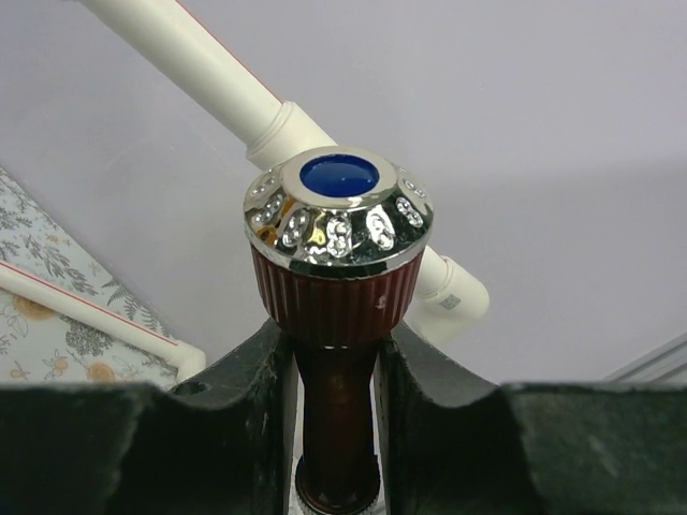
pixel (482, 358) or pixel (274, 438) farther away: Pixel (482, 358)
estimated 3D distance, pixel (184, 237) to pixel (29, 108): 246 mm
nearest to cam (pixel (565, 367)|pixel (210, 18)): Pixel (210, 18)
